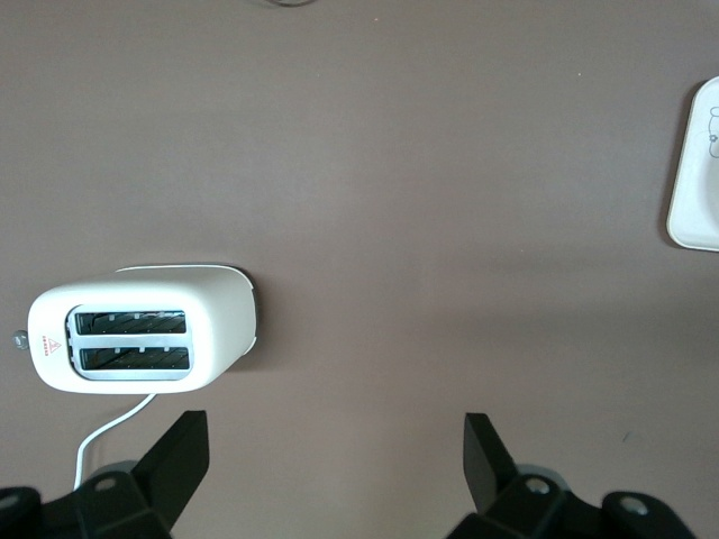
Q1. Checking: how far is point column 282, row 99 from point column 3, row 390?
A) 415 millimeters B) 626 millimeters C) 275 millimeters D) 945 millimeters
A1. B

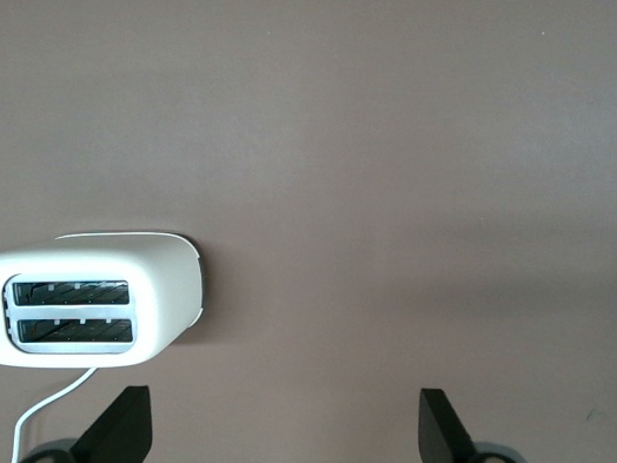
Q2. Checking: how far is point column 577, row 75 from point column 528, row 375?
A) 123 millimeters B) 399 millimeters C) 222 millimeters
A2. B

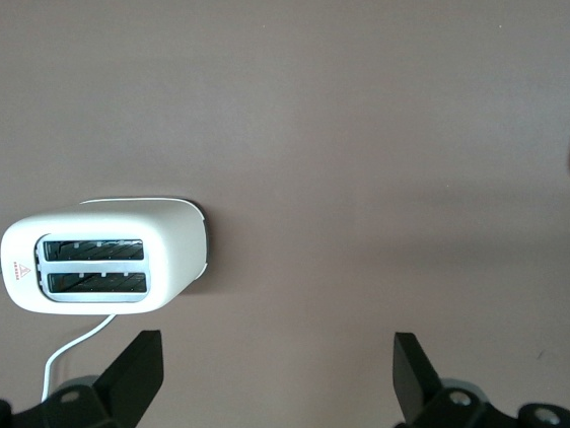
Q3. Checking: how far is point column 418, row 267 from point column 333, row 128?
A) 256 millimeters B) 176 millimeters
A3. A

